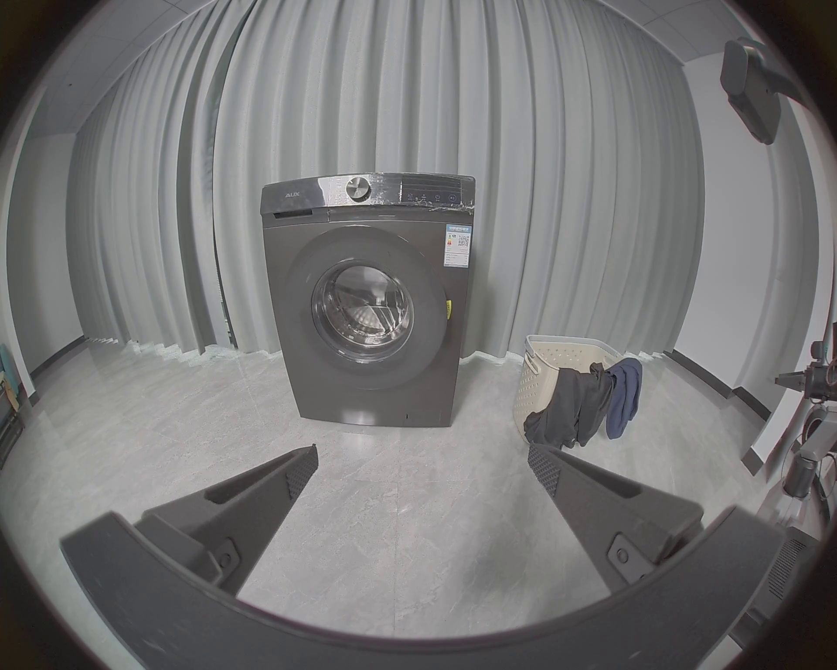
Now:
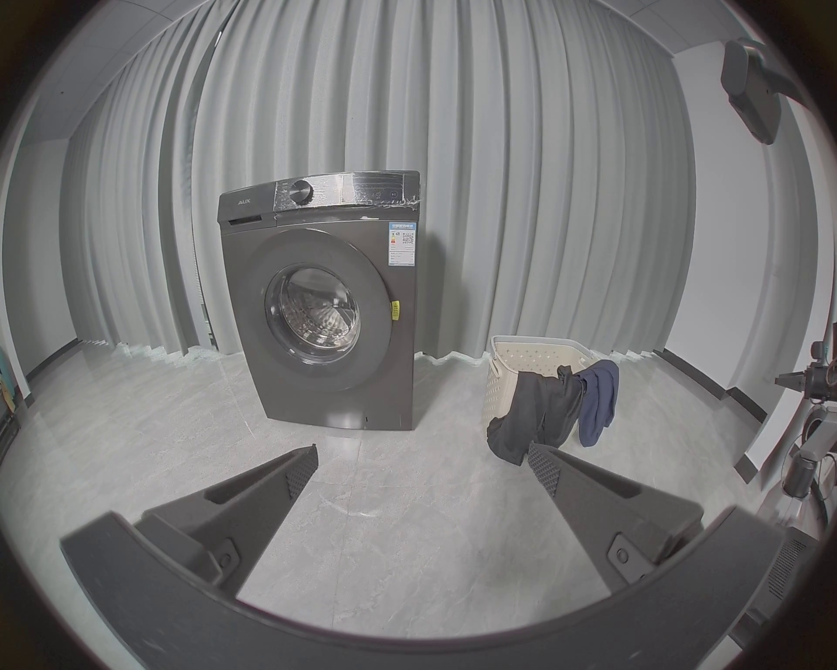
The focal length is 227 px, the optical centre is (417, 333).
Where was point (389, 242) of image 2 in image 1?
[446, 244]
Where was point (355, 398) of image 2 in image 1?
[398, 395]
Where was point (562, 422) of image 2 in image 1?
[594, 415]
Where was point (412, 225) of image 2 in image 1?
[468, 229]
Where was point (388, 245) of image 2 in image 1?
[445, 246]
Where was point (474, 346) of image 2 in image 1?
[499, 345]
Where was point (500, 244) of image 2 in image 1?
[526, 247]
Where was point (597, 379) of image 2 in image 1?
[625, 375]
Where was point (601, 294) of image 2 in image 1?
[617, 296]
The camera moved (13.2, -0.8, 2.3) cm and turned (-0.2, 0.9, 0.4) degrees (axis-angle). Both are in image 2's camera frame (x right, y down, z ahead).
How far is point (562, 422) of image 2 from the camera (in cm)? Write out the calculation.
In image 1: (594, 415)
Lens distortion: too large to triangulate
Depth by eye ≈ 57.2 cm
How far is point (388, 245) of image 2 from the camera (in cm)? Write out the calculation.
In image 1: (445, 246)
Lens distortion: small
Corrected for the turn = (445, 246) rotated by (0.2, -0.9, -0.4) degrees = (441, 245)
Shift in x = 441 − 388 = 53 px
Pixels from centre = 441 − 417 = 24 px
Depth = (focal length × move right − pixels from centre × move ahead) / shift = (227 × 13.2 − 24 × 2.3) / 53 = (2996.4 − 55.2) / 53 = 2941.2 / 53 = 55.5 cm
